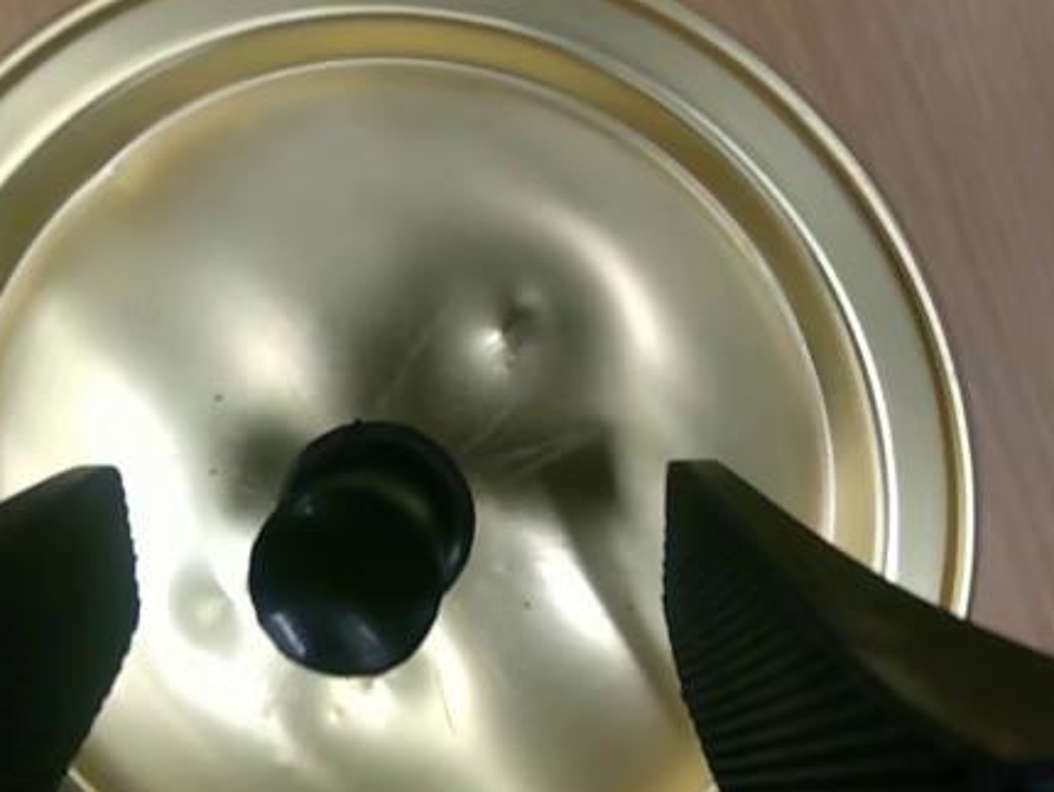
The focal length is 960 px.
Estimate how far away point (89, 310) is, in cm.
15.1
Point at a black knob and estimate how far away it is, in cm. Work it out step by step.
Location: (366, 540)
Edges: (278, 507), (445, 590)
Span in pixels = sqrt((445 - 278)^2 + (590 - 507)^2) = 186 px
Physical span: about 2.4 cm
Depth = focal length * physical span / span in pixels = 960 * 2.4 / 186 = 12.4 cm
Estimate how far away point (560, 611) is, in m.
0.15
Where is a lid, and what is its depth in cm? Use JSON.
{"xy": [437, 182], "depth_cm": 14.8}
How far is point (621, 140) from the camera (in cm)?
14.4
